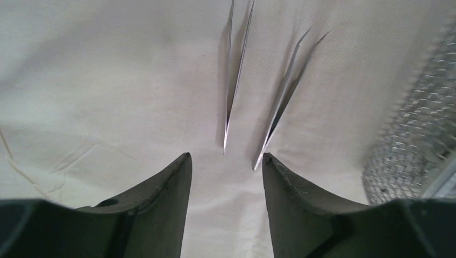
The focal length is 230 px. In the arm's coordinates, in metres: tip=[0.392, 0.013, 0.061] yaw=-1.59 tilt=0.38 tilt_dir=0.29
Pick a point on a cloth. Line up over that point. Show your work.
Cloth: pixel (113, 64)
Where the gripper would land: (233, 126)
Gap right in the picture ≈ -0.090 m
Gap up in the picture ≈ 0.047 m
Picture right, in the arm's axes = (cos(yaw), sin(yaw)) = (cos(-1.59), sin(-1.59)) = (-0.019, -1.000)
Picture up, in the arm's axes = (-sin(yaw), cos(yaw)) = (1.000, -0.019)
Move = gap right · picture right + gap up · picture up = -0.090 · (-0.019, -1.000) + 0.047 · (1.000, -0.019) = (0.049, 0.089) m
New position = tip + move = (0.392, 0.013) + (0.049, 0.089) = (0.441, 0.102) m
Distance to move = √(0.049² + 0.089²) = 0.102 m
Lined up to begin with (within 0.02 m)? 0.102 ≥ 0.02, so no
